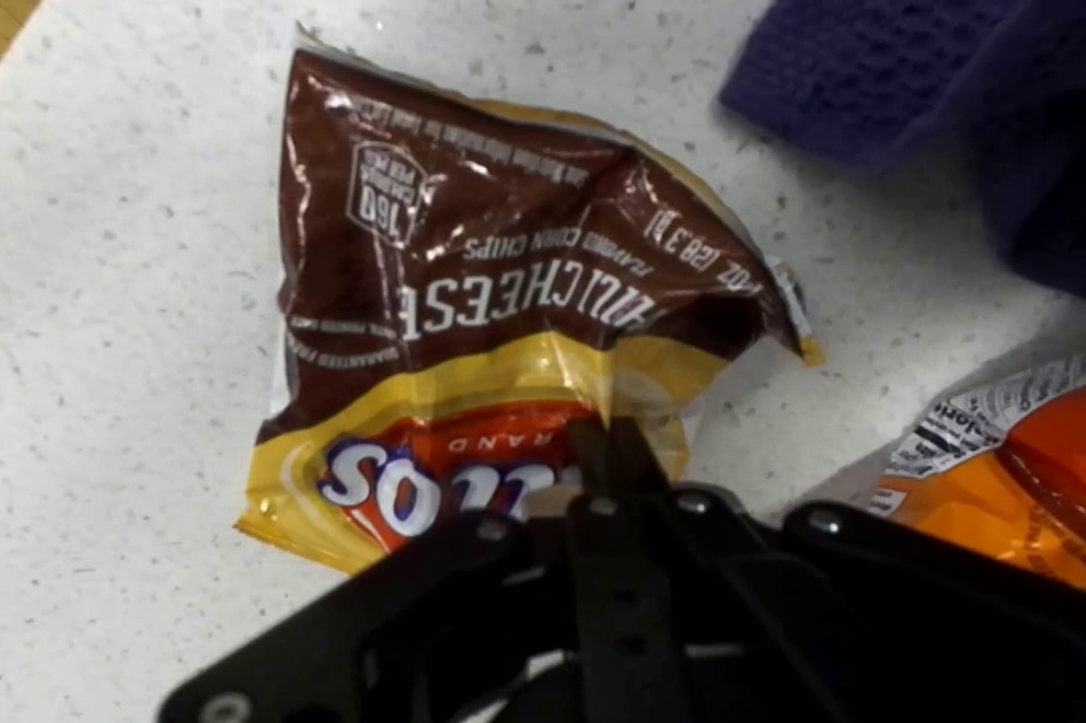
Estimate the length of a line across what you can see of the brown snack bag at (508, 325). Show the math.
Real size: about 11.6 cm
Endpoints: (279, 300), (819, 361)
Size in the image = sqrt((819 - 279)^2 + (361 - 300)^2) = 543 px
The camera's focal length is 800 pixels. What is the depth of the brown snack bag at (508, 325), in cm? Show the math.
Depth = focal length * real size / size in the image = 800 * 11.6 / 543 = 17.1 cm
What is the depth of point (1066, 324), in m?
0.175
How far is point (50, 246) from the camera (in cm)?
17.6
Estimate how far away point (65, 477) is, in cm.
20.7
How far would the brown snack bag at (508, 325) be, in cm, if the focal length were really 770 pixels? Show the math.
Depth = focal length * real size / size in the image = 770 * 11.6 / 543 = 16.4 cm
